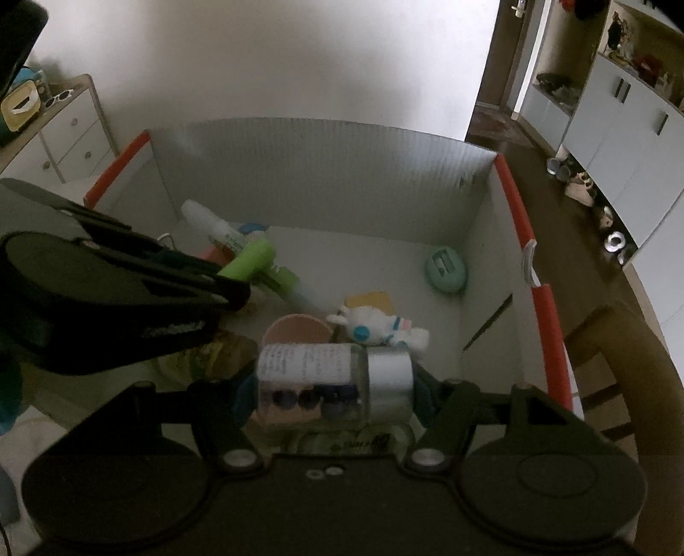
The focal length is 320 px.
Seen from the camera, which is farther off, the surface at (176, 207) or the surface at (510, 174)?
surface at (176, 207)
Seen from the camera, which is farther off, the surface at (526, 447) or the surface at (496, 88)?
surface at (496, 88)
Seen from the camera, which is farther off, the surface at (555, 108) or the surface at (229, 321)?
surface at (555, 108)
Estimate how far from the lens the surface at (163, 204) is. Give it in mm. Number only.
255
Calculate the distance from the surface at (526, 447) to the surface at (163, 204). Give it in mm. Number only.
305
